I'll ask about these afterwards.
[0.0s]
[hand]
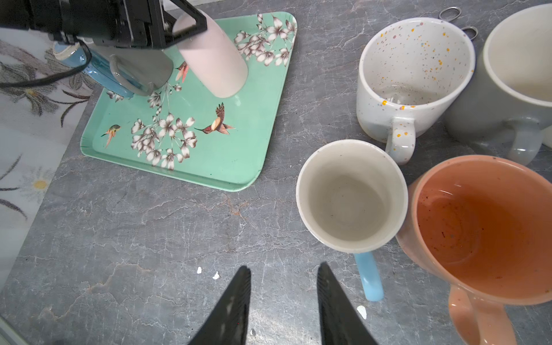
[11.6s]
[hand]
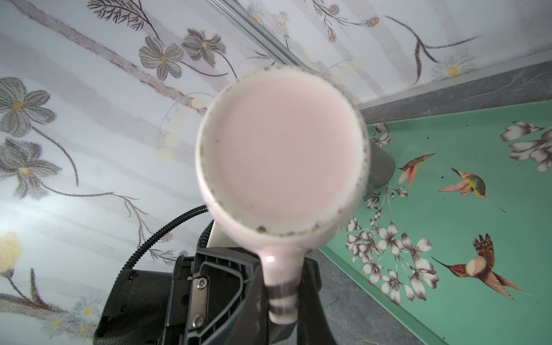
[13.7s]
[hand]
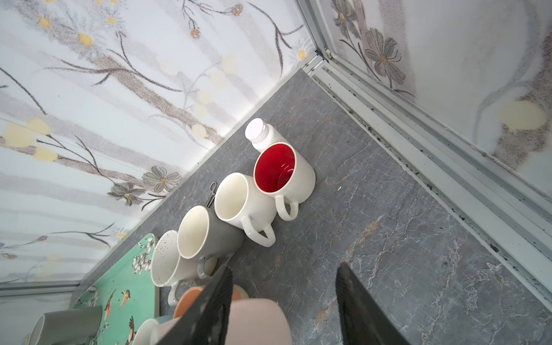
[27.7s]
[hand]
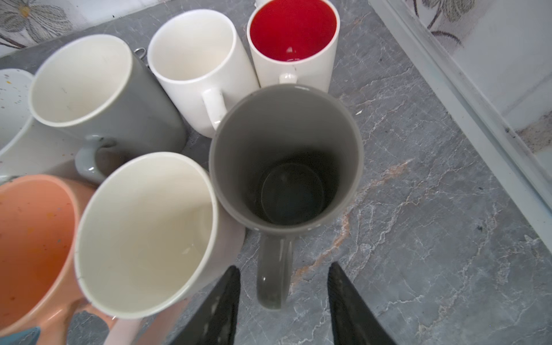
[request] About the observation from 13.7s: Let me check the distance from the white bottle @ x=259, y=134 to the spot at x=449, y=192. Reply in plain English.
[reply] I'd say 0.282 m.
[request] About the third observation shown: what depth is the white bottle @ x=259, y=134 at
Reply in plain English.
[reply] The depth is 0.326 m.
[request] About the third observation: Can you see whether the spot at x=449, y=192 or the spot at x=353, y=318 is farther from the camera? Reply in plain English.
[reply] The spot at x=449, y=192 sits farther back.
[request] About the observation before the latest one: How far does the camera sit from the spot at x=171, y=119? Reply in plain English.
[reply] It's 0.510 m away.
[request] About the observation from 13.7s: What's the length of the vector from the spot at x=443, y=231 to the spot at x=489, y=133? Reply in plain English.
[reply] About 0.135 m apart.
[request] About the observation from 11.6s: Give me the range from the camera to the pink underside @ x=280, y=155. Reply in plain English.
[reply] Approximately 0.056 m.
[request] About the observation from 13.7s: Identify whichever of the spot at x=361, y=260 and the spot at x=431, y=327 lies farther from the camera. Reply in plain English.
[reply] The spot at x=361, y=260 is farther.
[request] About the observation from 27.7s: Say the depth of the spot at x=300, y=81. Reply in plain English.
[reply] Looks like 0.177 m.
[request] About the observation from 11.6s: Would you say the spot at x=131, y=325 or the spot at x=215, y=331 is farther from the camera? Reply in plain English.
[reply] The spot at x=131, y=325 is deeper.
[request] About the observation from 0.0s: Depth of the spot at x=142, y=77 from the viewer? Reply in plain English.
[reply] Estimated at 0.381 m.
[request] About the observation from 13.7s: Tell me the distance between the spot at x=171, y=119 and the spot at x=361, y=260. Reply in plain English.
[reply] Roughly 0.523 m in a straight line.
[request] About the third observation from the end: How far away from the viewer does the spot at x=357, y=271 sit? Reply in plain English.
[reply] Roughly 0.352 m.
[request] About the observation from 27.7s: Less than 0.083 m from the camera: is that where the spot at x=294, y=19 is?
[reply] no
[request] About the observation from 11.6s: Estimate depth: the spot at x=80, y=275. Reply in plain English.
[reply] That's 0.453 m.
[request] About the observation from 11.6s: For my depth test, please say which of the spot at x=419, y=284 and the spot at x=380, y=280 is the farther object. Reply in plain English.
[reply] My answer is the spot at x=380, y=280.
